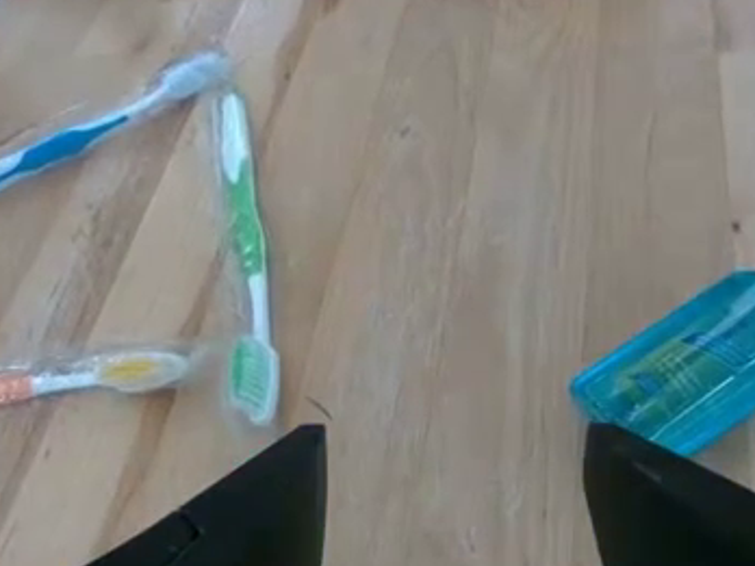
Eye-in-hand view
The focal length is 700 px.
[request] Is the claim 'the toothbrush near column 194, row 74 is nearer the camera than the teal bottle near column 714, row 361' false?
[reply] yes
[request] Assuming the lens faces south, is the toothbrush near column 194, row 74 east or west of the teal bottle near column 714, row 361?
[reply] east
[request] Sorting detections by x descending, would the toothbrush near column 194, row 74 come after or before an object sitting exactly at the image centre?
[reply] after
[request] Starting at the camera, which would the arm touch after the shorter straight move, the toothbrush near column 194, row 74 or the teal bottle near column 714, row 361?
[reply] the teal bottle
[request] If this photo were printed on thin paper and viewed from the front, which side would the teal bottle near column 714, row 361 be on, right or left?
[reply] right
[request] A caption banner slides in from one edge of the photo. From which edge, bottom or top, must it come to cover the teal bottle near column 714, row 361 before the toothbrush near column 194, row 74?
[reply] bottom
